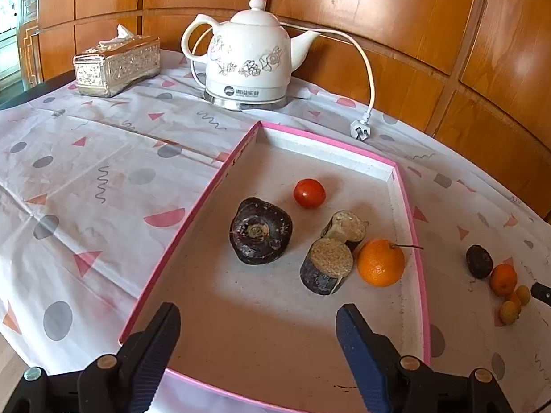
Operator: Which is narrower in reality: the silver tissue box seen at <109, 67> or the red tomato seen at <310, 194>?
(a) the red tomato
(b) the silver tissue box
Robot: (a)
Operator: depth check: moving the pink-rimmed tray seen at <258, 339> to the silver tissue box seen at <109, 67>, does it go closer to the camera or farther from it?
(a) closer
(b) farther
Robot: (b)
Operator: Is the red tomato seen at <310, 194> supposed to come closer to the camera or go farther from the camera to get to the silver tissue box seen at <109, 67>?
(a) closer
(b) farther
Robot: (b)
